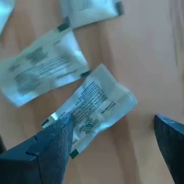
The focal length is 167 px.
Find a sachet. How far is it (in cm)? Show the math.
Pixel: (89, 110)
Edges: (72, 94), (105, 129)
Apparent size = sqrt((105 - 72)**2 + (129 - 94)**2) = 48 px
Actual size ~ 3.1 cm
Depth = focal length * actual size / apparent size = 167 * 3.1 / 48 = 10.8 cm
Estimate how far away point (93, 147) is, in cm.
11.8
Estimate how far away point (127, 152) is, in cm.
11.7
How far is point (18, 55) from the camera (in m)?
0.107
